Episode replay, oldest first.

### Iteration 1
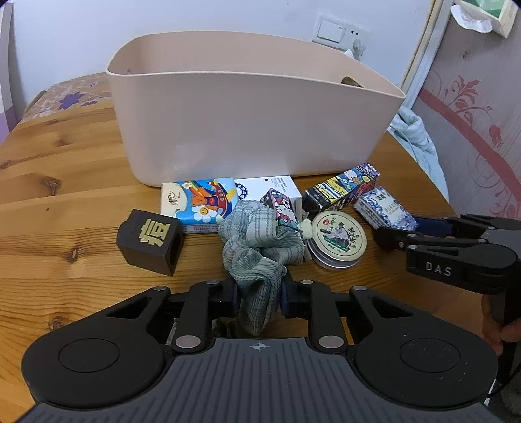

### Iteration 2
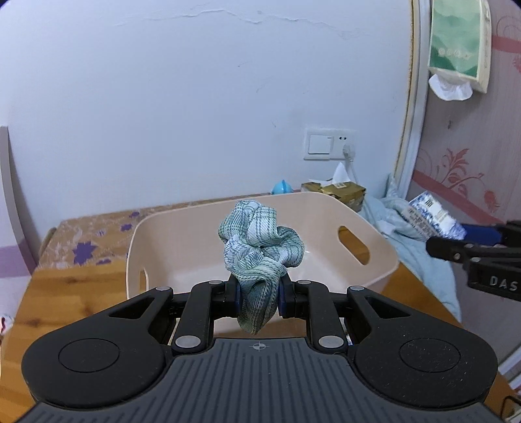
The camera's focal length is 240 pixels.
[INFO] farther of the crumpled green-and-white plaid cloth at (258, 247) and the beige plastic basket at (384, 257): The beige plastic basket.
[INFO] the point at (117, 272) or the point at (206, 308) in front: The point at (206, 308).
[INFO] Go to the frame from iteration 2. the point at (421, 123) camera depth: 63.2 centimeters.
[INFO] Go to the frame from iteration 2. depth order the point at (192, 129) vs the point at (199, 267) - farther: The point at (192, 129).
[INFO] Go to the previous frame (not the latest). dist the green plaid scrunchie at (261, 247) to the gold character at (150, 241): 7.4 centimeters.
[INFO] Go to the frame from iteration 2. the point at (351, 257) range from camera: 34.1 centimeters.
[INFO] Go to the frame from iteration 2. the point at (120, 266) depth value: 37.4 centimeters.
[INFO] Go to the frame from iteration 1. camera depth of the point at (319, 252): 18.4 centimeters.
